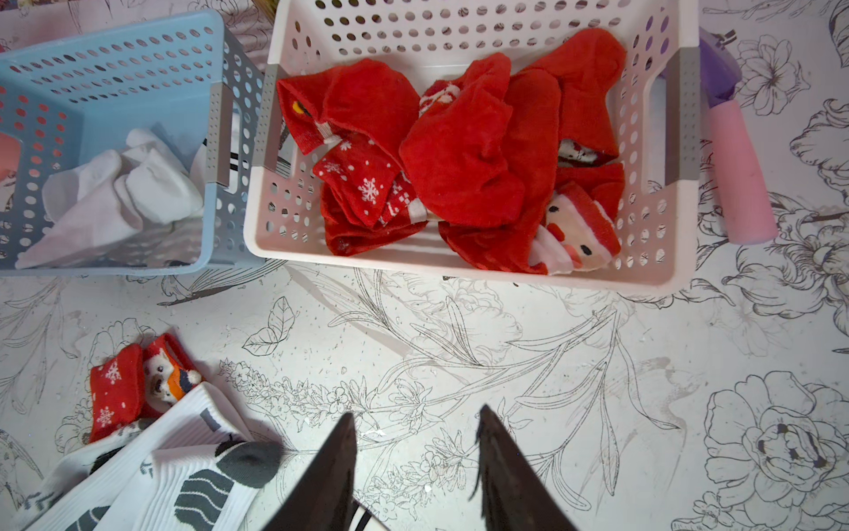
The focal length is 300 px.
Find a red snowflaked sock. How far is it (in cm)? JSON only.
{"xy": [467, 185], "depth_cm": 20.1}
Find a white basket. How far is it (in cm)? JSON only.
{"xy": [426, 37], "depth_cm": 26.7}
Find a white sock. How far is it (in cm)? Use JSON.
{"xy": [201, 421], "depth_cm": 28.7}
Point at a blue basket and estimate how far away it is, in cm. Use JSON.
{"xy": [166, 76], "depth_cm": 32.3}
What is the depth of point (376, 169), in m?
0.247
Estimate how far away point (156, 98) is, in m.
0.351
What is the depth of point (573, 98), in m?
0.222
